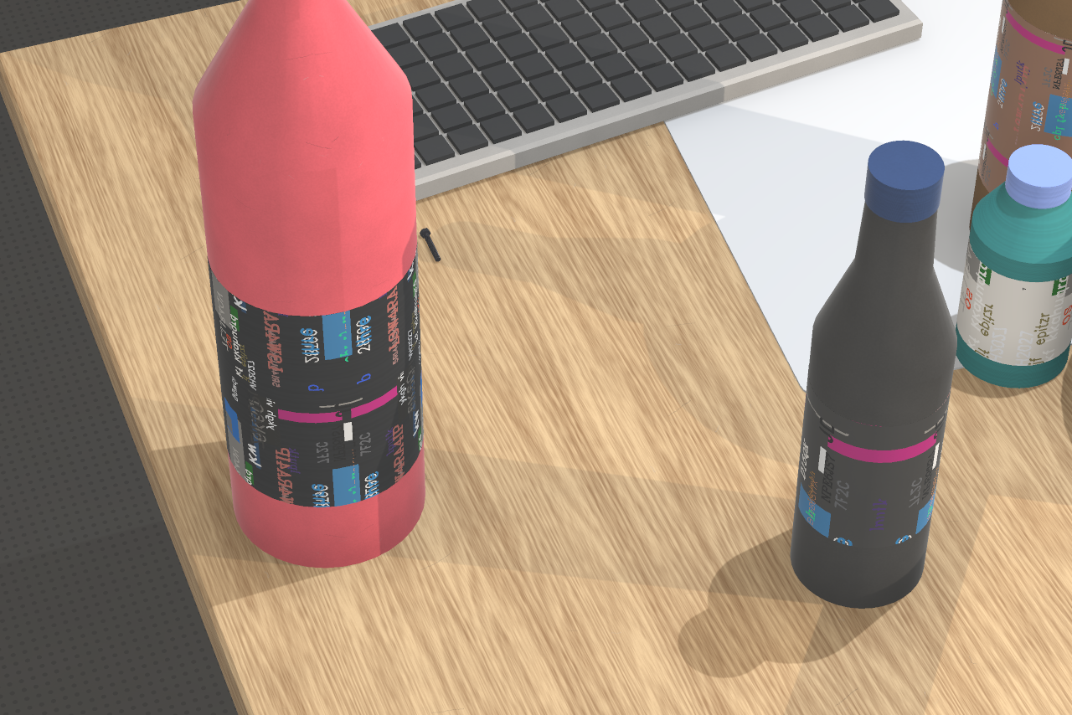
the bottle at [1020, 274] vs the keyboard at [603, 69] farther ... The keyboard
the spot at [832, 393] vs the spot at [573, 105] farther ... The spot at [573, 105]
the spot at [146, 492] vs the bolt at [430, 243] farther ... The spot at [146, 492]
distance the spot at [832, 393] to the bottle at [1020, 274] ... 0.17 metres
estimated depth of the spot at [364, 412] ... 1.21 metres
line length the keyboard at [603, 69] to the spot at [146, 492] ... 0.88 metres
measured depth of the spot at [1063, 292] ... 1.31 metres
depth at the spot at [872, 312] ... 1.14 metres
